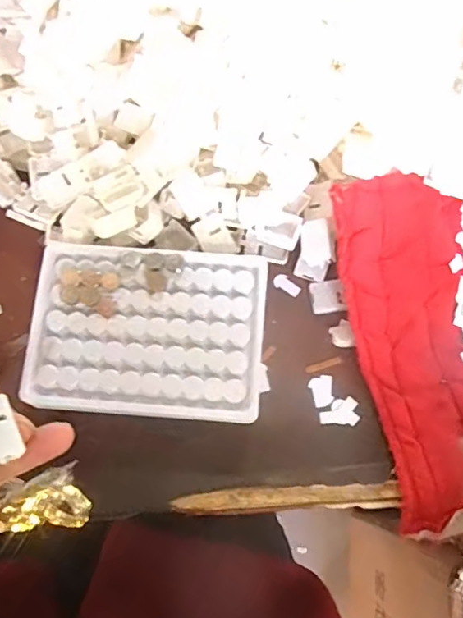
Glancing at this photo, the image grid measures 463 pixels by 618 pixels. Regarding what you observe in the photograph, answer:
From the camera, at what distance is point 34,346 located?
0.297 meters

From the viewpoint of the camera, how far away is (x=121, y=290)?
1.015 ft

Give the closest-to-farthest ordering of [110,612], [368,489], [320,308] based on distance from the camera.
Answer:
1. [368,489]
2. [320,308]
3. [110,612]

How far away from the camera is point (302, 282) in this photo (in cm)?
33.8

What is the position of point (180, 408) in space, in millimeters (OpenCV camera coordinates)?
(-29, 55, 297)

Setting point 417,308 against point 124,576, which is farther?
point 124,576

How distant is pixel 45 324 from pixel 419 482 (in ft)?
0.747

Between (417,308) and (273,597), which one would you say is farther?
(273,597)

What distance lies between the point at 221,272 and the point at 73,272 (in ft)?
0.283

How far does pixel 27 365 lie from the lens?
0.965 ft

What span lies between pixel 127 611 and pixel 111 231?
286 mm

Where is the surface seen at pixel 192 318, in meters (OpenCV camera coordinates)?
(-0.022, 0.005, 0.306)

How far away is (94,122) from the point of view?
33.8cm

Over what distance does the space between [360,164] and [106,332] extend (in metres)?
0.172

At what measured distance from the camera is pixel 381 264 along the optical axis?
31.3 centimetres

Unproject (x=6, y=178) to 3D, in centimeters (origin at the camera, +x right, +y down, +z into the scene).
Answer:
(-14.1, -8.1, 33.7)

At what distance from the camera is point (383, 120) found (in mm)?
334

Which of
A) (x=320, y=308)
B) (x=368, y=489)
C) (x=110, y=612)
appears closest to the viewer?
(x=368, y=489)

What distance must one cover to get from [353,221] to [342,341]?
0.072 m

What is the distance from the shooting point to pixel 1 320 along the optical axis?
33.4 cm

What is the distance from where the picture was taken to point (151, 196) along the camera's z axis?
322 millimetres

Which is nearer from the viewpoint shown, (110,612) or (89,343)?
(89,343)

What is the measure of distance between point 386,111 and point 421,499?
22.8 centimetres
